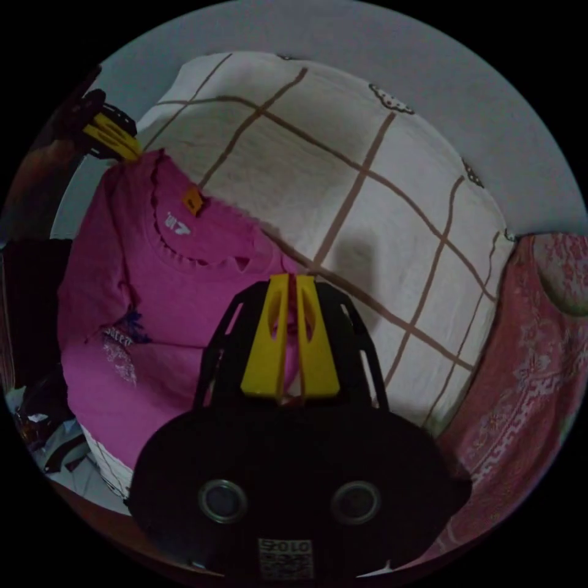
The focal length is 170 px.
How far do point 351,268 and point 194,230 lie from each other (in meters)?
0.260

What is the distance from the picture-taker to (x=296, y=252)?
0.259 meters

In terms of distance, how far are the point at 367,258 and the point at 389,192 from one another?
0.149 meters

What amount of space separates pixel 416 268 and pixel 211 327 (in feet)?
1.294

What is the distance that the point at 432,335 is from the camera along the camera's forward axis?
1.024 feet

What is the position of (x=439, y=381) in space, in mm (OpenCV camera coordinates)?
(381, 208, 328)

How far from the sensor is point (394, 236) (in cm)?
27.6

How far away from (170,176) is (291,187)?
227 mm

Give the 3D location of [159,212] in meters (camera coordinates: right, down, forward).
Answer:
(-0.237, -0.156, 0.221)

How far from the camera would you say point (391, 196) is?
264mm

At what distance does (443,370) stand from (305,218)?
490 mm

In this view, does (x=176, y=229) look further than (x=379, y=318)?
No

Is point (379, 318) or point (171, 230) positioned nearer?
point (171, 230)

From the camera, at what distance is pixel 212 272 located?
240 mm

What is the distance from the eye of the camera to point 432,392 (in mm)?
330

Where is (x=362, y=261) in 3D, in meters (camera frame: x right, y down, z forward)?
(0.114, -0.069, 0.274)

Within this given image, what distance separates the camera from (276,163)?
0.237 m

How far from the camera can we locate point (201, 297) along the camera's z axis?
245mm

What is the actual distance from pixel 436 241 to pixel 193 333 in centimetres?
51.1

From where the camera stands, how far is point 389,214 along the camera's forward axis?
268 mm
